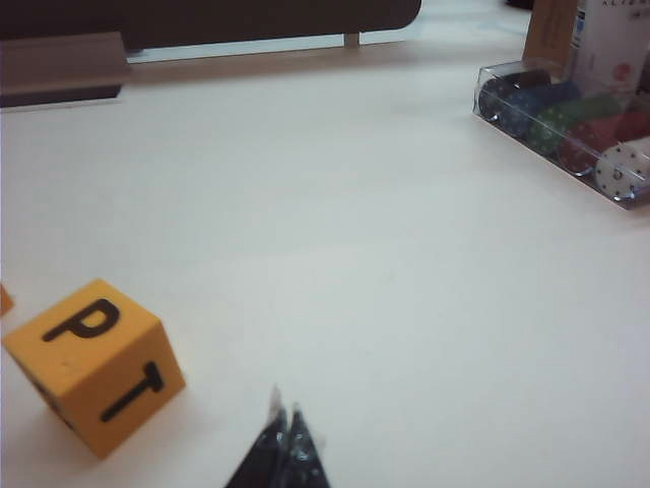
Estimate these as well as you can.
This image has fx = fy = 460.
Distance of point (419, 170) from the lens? Close to 412 mm.
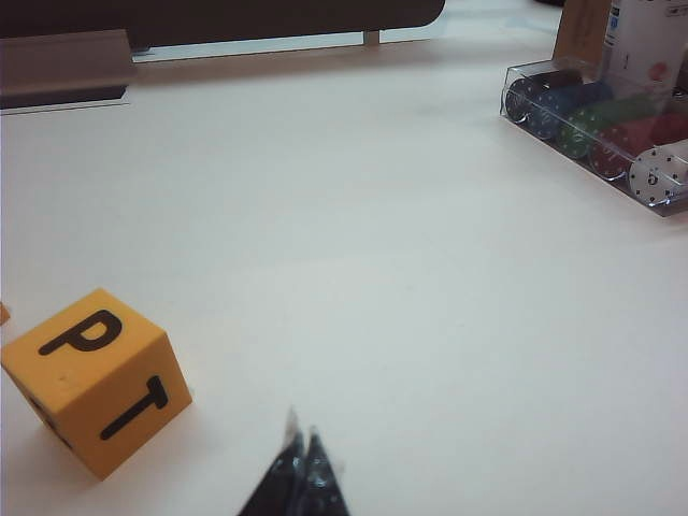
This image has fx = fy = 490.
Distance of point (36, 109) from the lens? Close to 559 mm.
